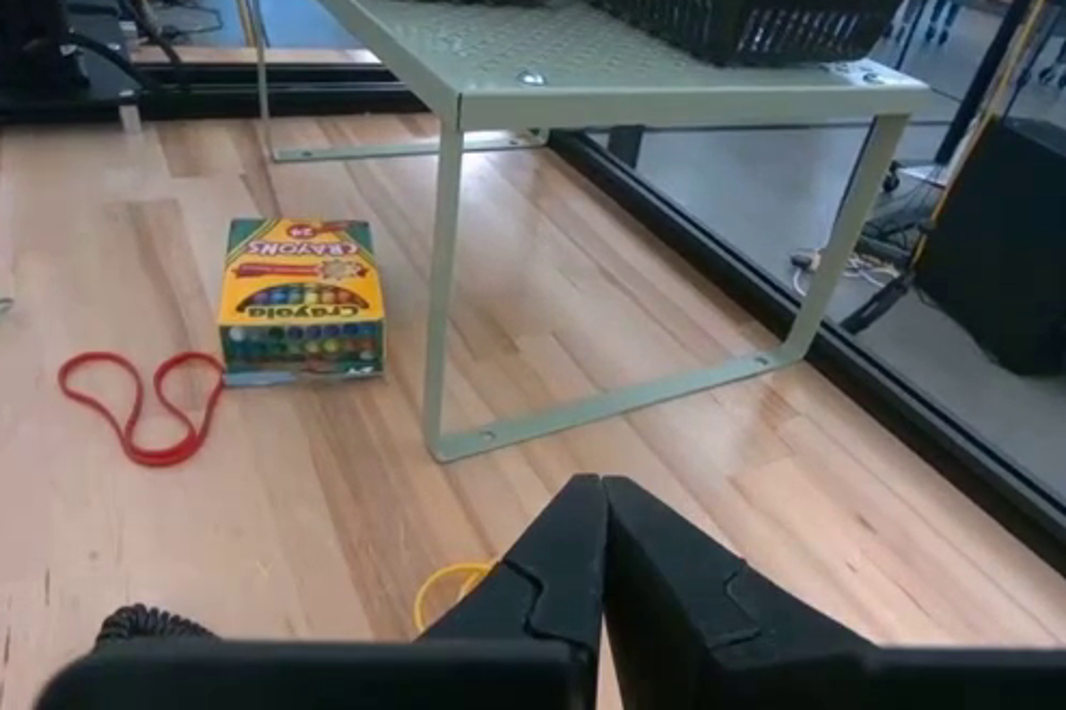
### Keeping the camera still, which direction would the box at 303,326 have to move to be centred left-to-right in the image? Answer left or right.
right

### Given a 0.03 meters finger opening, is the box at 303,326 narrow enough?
nope

